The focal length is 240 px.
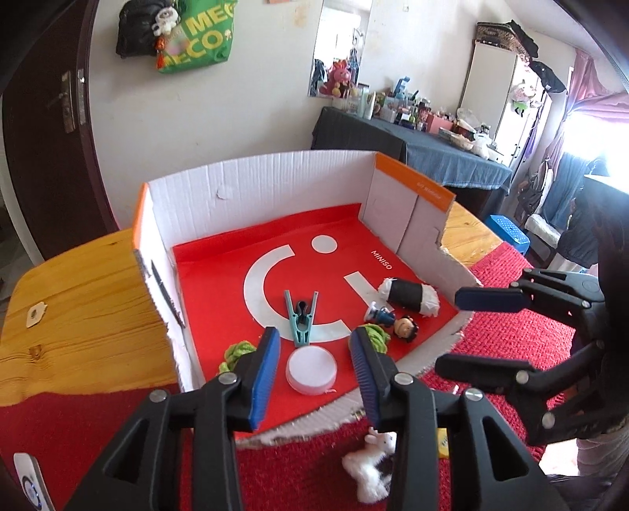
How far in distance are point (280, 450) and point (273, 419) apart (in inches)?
1.02

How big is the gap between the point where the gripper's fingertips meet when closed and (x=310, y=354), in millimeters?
58

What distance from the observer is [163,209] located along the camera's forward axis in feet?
0.64

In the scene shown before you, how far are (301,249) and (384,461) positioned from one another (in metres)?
0.24

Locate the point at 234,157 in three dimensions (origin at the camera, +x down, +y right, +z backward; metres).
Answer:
(-0.629, -0.437, -1.152)

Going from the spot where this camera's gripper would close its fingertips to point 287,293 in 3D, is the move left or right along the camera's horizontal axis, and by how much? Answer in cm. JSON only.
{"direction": "left", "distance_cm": 2.6}

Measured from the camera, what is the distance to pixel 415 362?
0.17m

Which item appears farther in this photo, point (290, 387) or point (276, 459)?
point (290, 387)

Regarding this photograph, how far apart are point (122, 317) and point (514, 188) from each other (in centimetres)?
272.8

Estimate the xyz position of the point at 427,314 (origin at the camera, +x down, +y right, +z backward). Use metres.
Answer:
(0.042, 0.113, -0.221)

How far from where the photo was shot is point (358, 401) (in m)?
0.14

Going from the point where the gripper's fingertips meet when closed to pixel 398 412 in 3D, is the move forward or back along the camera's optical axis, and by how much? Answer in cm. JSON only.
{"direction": "back", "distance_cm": 6.6}

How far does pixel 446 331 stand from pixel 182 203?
28.3cm

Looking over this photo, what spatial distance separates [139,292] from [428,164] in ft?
3.34

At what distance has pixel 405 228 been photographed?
11.18 inches

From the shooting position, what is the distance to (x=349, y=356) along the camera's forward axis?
0.20 metres

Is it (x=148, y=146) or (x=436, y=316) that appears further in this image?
(x=148, y=146)

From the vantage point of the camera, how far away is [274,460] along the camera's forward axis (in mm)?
134

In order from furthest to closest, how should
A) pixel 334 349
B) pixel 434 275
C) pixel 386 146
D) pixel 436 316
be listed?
pixel 386 146 → pixel 434 275 → pixel 436 316 → pixel 334 349

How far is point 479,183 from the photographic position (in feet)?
3.51

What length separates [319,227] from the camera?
32.0 cm

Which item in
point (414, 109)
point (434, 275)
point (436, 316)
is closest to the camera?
point (436, 316)

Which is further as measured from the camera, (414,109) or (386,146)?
(414,109)

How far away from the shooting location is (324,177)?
0.918ft

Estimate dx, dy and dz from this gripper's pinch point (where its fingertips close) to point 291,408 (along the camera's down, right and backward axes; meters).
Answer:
(0.065, -0.017, -0.026)

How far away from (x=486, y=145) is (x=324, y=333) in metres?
1.45

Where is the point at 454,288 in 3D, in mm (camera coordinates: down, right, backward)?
(18, 157, -240)
